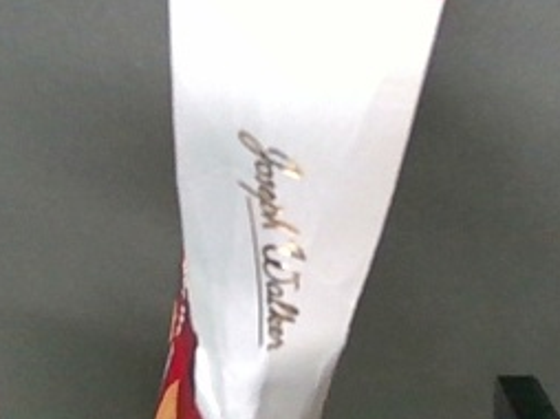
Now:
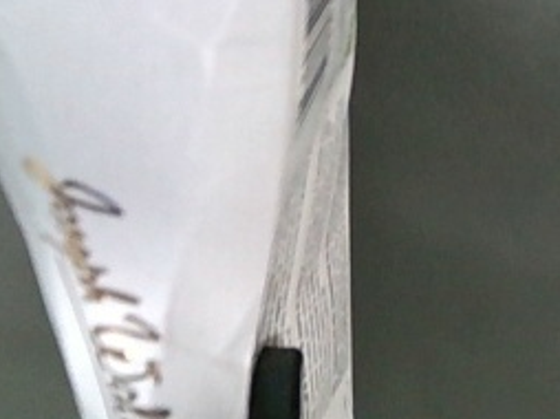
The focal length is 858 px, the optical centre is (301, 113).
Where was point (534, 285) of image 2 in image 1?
[499, 324]
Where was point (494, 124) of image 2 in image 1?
[458, 173]
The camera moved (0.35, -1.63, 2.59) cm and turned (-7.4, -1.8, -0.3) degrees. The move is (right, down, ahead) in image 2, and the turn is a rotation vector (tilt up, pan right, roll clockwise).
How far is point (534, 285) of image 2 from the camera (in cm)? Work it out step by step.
In image 1: (499, 324)
Lens distortion: small
With the camera's turn undone = (499, 324) rotated by (7.4, 1.8, 0.3) degrees = (522, 212)
Parallax in y = 212 − 285 = -73 px
Pixels from centre = 212 − 113 = 99 px
Depth = (focal length × move down − pixels from centre × move ahead) / parallax = (858 × (-1.63) − 99 × 2.59) / (-73) = (-1398.54 − 256.41) / (-73) = -1654.95 / (-73) = 22.7 cm
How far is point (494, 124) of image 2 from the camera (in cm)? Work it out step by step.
In image 1: (458, 173)
Lens distortion: small
With the camera's turn undone = (458, 173) rotated by (7.4, 1.8, 0.3) degrees = (486, 63)
Parallax in y = 63 − 124 = -61 px
Pixels from centre = 63 − 113 = -50 px
Depth = (focal length × move down − pixels from centre × move ahead) / parallax = (858 × (-1.63) − (-50) × 2.59) / (-61) = (-1398.54 − (-129.5)) / (-61) = -1269.04 / (-61) = 20.8 cm
